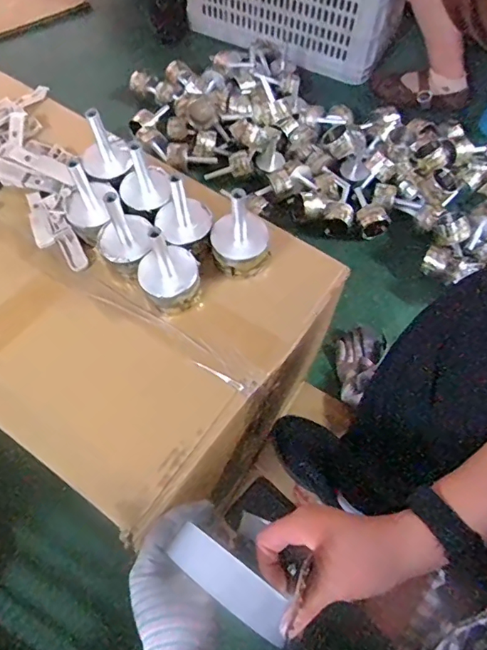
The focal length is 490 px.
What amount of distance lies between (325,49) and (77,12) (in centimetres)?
74.2

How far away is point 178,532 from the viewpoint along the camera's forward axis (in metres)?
0.419

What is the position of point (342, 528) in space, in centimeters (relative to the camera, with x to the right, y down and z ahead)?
(7.4, 15.1, 36.3)

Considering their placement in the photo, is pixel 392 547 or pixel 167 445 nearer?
pixel 392 547

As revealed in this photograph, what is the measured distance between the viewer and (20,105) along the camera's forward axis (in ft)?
2.146

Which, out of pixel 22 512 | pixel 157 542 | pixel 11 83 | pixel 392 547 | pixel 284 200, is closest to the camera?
pixel 392 547

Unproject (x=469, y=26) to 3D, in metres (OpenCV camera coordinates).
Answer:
(0.491, -0.648, 1.059)

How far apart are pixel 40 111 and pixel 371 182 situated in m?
0.663

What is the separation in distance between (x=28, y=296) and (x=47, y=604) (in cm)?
46.8

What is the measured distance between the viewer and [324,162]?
1.055 metres

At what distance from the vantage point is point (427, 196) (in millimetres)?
1003

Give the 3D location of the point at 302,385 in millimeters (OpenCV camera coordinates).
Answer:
(105, 107, 861)

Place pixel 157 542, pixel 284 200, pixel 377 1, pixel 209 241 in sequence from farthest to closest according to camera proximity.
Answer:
pixel 377 1 > pixel 284 200 > pixel 209 241 > pixel 157 542

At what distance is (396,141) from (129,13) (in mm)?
901

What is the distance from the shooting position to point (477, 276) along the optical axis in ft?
2.828

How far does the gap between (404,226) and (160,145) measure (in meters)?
0.562

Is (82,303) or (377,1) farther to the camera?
(377,1)

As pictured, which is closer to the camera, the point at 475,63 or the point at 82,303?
the point at 82,303

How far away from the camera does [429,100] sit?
1202 mm

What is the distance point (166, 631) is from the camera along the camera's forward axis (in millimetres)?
372

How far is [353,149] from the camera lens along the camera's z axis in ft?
3.502

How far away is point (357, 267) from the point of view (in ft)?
3.365

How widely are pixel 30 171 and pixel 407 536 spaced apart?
55.8cm
